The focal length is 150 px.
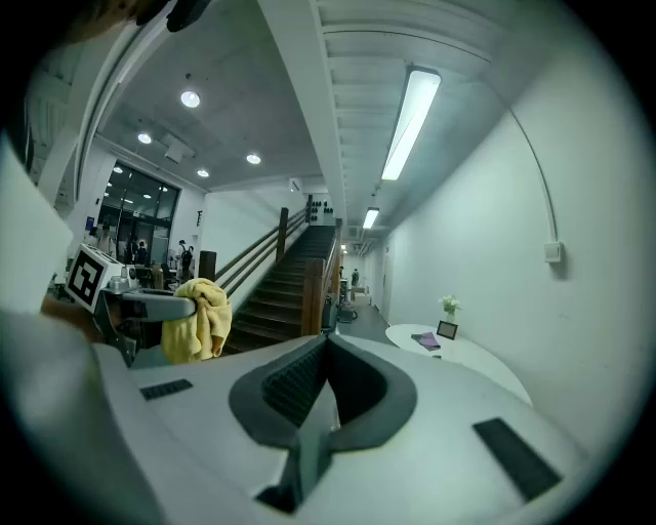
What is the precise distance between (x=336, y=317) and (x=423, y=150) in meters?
3.130

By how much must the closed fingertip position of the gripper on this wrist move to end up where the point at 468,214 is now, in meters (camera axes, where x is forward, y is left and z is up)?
(0.862, -1.132, 0.422)

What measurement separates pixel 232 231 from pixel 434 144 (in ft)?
9.296

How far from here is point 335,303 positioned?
2841 mm

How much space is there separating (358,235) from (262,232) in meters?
2.901

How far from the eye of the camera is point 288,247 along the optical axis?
4.004 m

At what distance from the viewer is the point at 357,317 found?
12.304ft

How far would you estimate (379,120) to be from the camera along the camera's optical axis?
112.3cm

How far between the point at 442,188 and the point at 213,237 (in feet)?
9.106

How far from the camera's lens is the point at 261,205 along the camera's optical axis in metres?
2.791

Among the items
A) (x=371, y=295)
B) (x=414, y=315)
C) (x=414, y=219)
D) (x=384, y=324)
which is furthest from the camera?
(x=371, y=295)

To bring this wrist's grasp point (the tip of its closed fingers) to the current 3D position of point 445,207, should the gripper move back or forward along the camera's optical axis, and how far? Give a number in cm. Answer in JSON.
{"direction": "forward", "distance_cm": 120.9}

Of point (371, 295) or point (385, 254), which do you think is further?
point (371, 295)

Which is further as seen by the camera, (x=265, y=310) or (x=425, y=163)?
(x=265, y=310)

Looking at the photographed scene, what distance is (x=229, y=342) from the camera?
165.5cm

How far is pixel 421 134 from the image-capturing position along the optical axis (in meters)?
1.181

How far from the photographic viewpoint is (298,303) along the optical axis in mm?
2355

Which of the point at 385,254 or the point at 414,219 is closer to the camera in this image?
the point at 414,219

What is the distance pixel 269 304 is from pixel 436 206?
2602mm

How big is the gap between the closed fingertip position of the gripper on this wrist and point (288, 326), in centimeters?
208.1

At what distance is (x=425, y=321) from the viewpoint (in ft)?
5.211

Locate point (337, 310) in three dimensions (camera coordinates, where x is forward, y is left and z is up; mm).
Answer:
(3112, -181, -1025)

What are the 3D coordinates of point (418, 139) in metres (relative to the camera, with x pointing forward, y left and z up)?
(1.260, -0.951, 1.281)

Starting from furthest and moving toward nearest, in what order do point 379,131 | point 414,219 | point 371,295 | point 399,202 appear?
point 371,295 > point 399,202 > point 414,219 > point 379,131

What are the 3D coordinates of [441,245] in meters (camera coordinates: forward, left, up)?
(1.414, -1.176, 0.158)

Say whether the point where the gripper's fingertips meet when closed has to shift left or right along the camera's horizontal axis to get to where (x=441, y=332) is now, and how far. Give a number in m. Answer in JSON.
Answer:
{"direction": "right", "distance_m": 0.867}

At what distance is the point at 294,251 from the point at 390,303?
8.440ft
